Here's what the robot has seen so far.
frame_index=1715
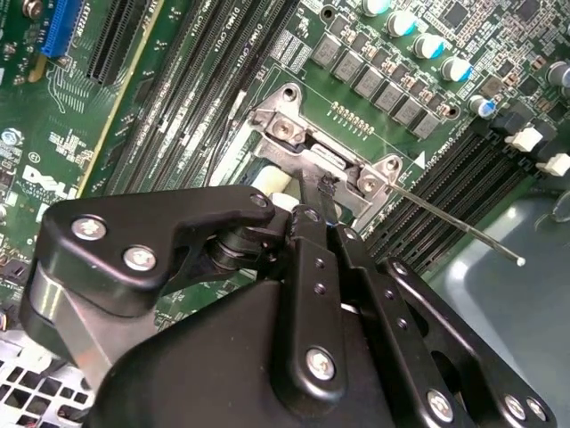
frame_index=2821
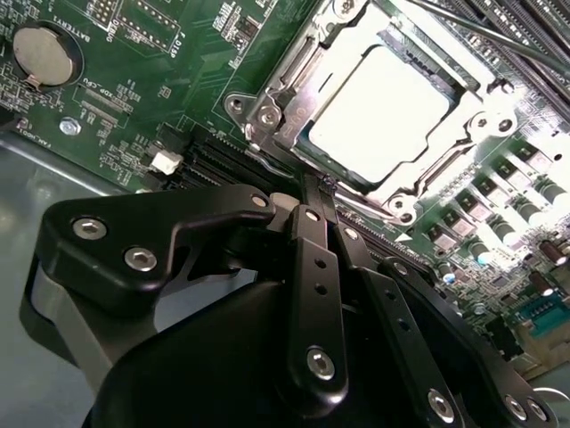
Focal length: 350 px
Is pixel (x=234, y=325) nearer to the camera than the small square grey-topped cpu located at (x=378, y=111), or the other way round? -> pixel (x=234, y=325)
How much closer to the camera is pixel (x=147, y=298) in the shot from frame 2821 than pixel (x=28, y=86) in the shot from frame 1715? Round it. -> 8 centimeters
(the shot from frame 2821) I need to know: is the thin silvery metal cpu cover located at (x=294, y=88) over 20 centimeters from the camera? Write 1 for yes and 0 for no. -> 0
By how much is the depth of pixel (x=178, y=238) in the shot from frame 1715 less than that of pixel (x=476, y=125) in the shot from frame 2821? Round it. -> 5 centimeters
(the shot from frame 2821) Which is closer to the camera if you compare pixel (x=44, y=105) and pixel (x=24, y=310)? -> pixel (x=24, y=310)
